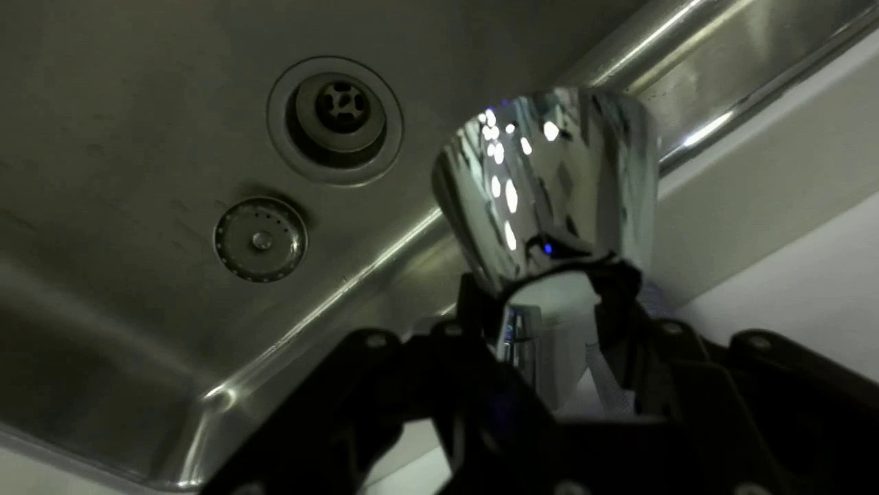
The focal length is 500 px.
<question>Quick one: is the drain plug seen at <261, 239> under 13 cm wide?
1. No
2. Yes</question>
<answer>2. Yes</answer>
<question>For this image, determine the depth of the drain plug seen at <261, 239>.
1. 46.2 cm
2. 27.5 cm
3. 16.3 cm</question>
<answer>1. 46.2 cm</answer>
